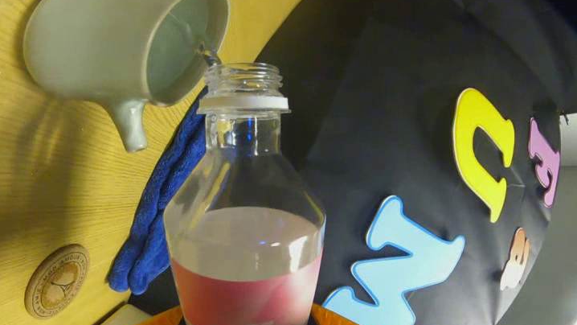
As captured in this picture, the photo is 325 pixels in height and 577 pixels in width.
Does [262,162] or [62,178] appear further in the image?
[62,178]

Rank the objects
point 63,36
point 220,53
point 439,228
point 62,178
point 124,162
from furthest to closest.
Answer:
point 439,228 > point 220,53 > point 124,162 > point 62,178 > point 63,36

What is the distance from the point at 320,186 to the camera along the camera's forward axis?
1.487 ft

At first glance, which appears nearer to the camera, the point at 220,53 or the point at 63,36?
the point at 63,36

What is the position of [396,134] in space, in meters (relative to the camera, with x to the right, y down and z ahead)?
(0.219, -0.068, 0.483)

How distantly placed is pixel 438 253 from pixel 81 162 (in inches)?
25.27

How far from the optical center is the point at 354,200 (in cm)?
45.7

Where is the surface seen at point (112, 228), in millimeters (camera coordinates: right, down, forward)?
(-197, 80, 228)

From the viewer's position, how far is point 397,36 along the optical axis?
52.7cm

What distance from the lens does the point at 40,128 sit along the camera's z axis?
0.093 metres

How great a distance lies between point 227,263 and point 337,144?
0.424 metres

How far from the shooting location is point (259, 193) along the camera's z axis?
2.94 inches

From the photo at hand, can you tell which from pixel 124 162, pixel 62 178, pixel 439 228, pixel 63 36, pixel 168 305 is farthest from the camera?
pixel 439 228

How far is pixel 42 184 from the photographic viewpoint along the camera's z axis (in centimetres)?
10.8

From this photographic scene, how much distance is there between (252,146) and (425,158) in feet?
1.663

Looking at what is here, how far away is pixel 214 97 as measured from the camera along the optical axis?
73mm

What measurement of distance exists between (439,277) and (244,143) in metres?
0.633

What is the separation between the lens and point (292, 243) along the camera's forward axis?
0.069 meters

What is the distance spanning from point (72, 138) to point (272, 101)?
0.480ft

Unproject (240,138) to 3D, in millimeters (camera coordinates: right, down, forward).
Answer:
(-14, -8, 77)

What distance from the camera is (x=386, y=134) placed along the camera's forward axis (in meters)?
0.481

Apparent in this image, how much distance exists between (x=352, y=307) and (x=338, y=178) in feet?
1.002

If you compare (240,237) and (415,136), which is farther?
(415,136)
